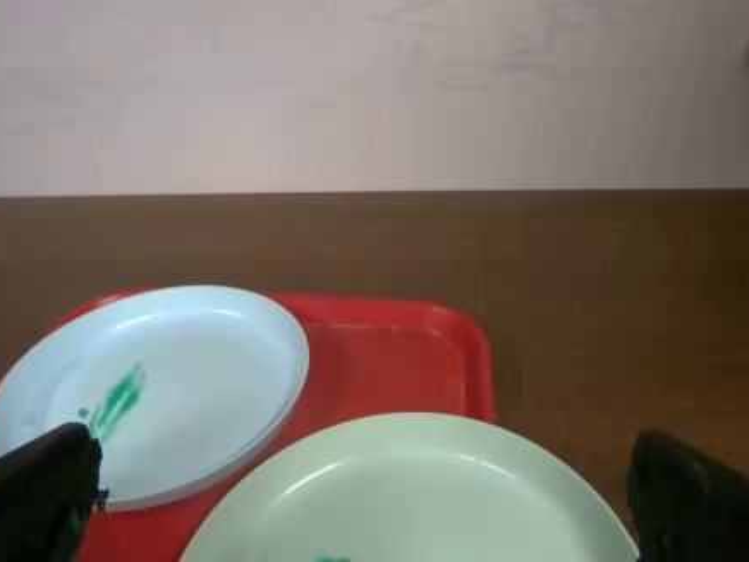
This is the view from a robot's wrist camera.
Determine the left-right offset of the mint plate near (x=418, y=488) from the fingertips. [centimetres] Tell me briefly.
About 2.8cm to the right, I think.
If the gripper moves 20cm in the direction it points, is it still short of the mint plate near (x=418, y=488), or not? Return a boolean.
False
Q: Based on the wrist camera image, which vertical direction must the end effector shift to point directly at the mint plate near (x=418, y=488)? Answer in a sentence.
That's a move down.
